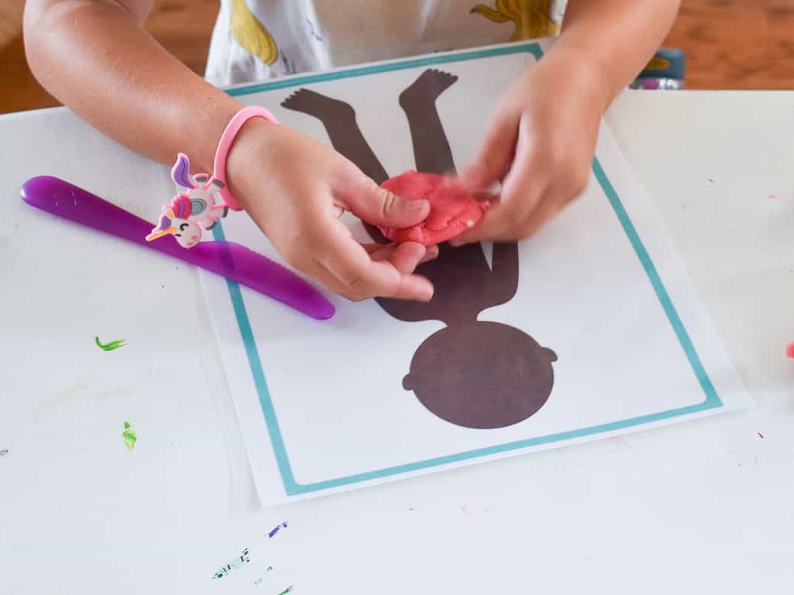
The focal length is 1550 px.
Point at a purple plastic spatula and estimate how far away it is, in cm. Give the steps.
Pixel: (196, 255)
Edges: (22, 185), (333, 306)
Span in the image = √((333 − 22)² + (306 − 185)²) = 334 px
Real span ≈ 16.6 cm
Distance from the camera = focal length × real span / span in the image = 1550 × 16.6 / 334 = 77.0 cm
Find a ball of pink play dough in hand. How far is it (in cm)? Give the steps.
Pixel: (442, 208)
Edges: (380, 185), (481, 217)
Span in the image = √((481 − 380)² + (217 − 185)²) = 106 px
Real span ≈ 5.2 cm
Distance from the camera = focal length × real span / span in the image = 1550 × 5.2 / 106 = 76.0 cm
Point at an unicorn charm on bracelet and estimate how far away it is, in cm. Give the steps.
Pixel: (190, 205)
Edges: (178, 243), (202, 173)
Span in the image = √((202 − 178)² + (243 − 173)²) = 74 px
Real span ≈ 3.7 cm
Distance from the camera = focal length × real span / span in the image = 1550 × 3.7 / 74 = 77.5 cm
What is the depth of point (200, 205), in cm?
76.5
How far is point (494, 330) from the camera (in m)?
0.75
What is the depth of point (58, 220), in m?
0.79
